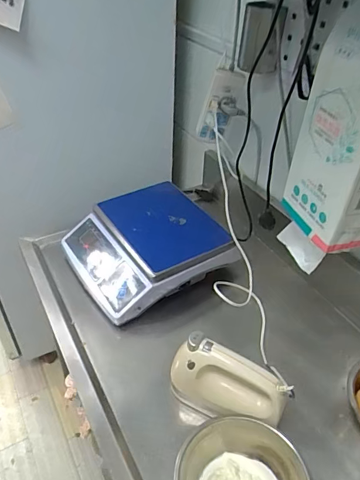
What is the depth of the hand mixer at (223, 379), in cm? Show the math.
Opposite edges: (172, 358), (283, 412)
Physical span ≈ 20.3 cm
Apparent span = √((283 − 172)² + (412 − 358)²) = 123 px
Focal length ≈ 390 px
Distance = focal length × physical span / apparent span = 390 × 20.3 / 123 = 64.4 cm
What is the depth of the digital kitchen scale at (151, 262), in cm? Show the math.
Opposite edges: (81, 282), (207, 212)
Physical span ≈ 34.1 cm
Apparent span = √((207 − 81)² + (282 − 212)²) = 144 px
Distance = focal length × physical span / apparent span = 390 × 34.1 / 144 = 92.4 cm
